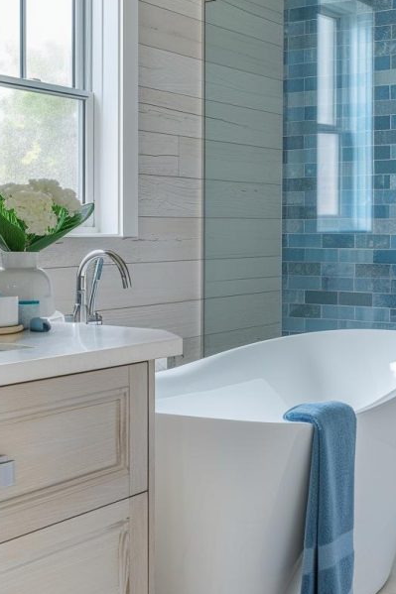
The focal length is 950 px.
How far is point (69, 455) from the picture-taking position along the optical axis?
1.61 m

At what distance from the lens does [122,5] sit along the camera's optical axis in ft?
11.1

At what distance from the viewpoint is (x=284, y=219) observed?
376 centimetres

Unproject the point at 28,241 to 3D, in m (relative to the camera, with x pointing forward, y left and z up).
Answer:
(2.03, 0.36, 0.12)

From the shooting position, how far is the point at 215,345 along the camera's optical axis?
12.9 ft

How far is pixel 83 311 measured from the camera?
262 cm

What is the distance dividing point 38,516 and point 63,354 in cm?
26

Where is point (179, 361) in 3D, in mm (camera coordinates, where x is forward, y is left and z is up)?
(3776, 73, -253)

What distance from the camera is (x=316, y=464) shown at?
235cm

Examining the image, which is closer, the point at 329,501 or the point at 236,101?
the point at 329,501

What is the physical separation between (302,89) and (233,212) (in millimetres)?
569

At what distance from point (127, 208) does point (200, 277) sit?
60 centimetres

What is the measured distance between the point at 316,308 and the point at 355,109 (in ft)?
2.57

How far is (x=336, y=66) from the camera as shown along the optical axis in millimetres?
3593

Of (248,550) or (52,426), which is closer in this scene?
(52,426)

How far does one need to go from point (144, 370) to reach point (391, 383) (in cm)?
186

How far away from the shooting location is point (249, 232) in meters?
3.83

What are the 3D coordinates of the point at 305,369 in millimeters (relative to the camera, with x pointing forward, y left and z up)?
(3561, -401, -269)

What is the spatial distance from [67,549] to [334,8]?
260 cm

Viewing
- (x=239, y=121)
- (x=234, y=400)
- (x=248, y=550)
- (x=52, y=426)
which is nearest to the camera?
(x=52, y=426)

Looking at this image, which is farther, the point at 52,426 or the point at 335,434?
the point at 335,434

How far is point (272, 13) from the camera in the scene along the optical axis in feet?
12.3

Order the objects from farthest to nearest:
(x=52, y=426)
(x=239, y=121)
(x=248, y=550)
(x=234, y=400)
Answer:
(x=239, y=121), (x=234, y=400), (x=248, y=550), (x=52, y=426)
